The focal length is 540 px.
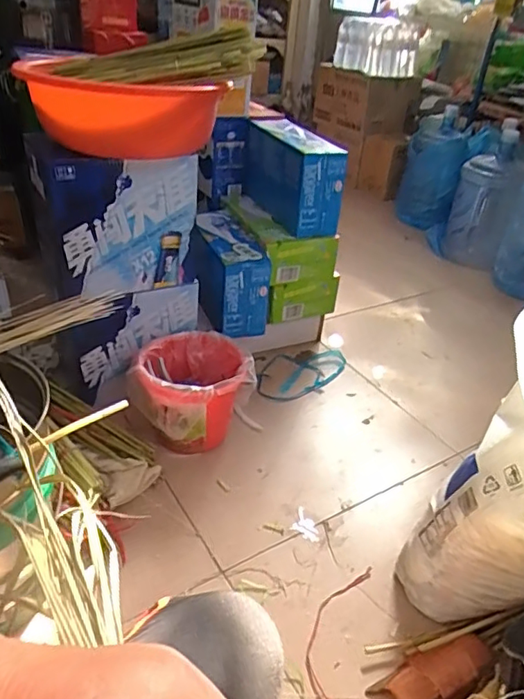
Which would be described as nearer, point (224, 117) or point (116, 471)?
point (116, 471)

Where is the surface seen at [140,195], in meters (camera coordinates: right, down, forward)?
(-0.228, -0.289, 1.015)

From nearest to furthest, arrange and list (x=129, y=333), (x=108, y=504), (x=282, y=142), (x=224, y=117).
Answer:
(x=108, y=504) → (x=129, y=333) → (x=282, y=142) → (x=224, y=117)

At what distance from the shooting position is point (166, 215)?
41.81 inches

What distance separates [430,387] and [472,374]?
0.182m

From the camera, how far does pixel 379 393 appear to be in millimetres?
1381

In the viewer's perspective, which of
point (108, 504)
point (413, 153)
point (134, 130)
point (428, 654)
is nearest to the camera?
point (428, 654)

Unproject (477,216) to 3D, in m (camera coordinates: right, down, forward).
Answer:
(0.830, -0.514, 2.085)

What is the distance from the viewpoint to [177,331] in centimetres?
121.7

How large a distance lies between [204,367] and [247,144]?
0.668 m

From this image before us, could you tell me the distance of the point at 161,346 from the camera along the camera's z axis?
1137 millimetres

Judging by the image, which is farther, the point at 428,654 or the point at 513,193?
the point at 513,193

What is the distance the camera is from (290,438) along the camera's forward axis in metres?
1.215

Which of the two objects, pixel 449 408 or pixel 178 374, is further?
pixel 449 408

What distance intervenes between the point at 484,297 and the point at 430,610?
1.395 metres

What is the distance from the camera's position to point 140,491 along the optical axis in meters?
1.024

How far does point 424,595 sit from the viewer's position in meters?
0.866

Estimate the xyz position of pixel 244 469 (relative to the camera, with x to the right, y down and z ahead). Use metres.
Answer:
(-0.036, 0.246, 1.114)

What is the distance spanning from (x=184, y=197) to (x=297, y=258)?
1.200ft

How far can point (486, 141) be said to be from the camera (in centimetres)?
207.0

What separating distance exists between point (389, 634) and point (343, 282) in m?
1.145

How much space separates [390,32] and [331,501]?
92.16 inches

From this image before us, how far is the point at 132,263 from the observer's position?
3.558 feet
